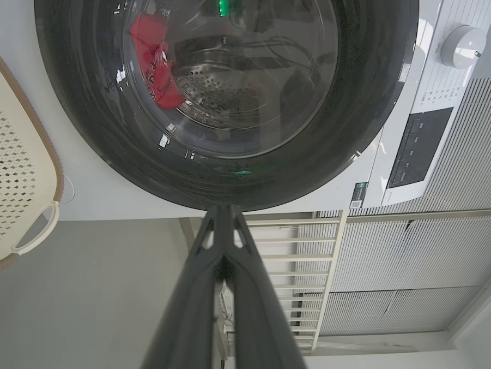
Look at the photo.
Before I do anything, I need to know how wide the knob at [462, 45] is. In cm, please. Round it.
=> around 5 centimetres
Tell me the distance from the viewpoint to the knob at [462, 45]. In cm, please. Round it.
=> around 36 centimetres
